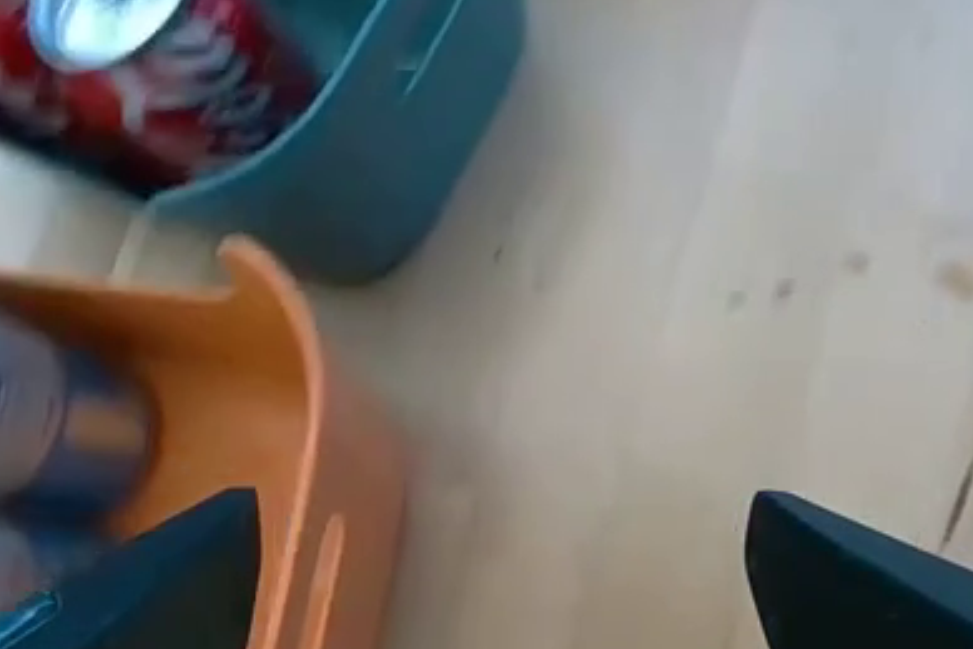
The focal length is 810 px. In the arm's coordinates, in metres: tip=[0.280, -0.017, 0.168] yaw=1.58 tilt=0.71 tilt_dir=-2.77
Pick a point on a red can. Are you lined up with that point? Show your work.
Red can: at (186, 71)
Where the gripper would land, going straight down: (586, 597)
Error right in the image ≈ -0.098 m
Error up in the image ≈ 0.147 m
Image right, in the arm's axes = (cos(yaw), sin(yaw)) = (cos(1.58), sin(1.58)) = (-0.009, 1.000)
Image up, in the arm's axes = (-sin(yaw), cos(yaw)) = (-1.000, -0.009)
Move = error right × image right + error up × image up = -0.098 × (-0.009, 1.000) + 0.147 × (-1.000, -0.009) = (-0.146, -0.099) m
Goal = tip + move = (0.280, -0.017) + (-0.146, -0.099) = (0.134, -0.116) m
Distance to move = √((-0.146)² + (-0.099)²) = 0.176 m
Lined up (within 0.02 m)? 0.176 ≥ 0.02, so no
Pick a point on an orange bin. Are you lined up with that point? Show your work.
Orange bin: at (277, 429)
Where the gripper would land, going straight down: (586, 597)
Error right in the image ≈ -0.113 m
Error up in the image ≈ 0.065 m
Image right, in the arm's axes = (cos(yaw), sin(yaw)) = (cos(1.58), sin(1.58)) = (-0.009, 1.000)
Image up, in the arm's axes = (-sin(yaw), cos(yaw)) = (-1.000, -0.009)
Move = error right × image right + error up × image up = -0.113 × (-0.009, 1.000) + 0.065 × (-1.000, -0.009) = (-0.064, -0.114) m
Goal = tip + move = (0.280, -0.017) + (-0.064, -0.114) = (0.216, -0.131) m
Distance to move = √((-0.064)² + (-0.114)²) = 0.131 m
Lined up (within 0.02 m)? 0.131 ≥ 0.02, so no
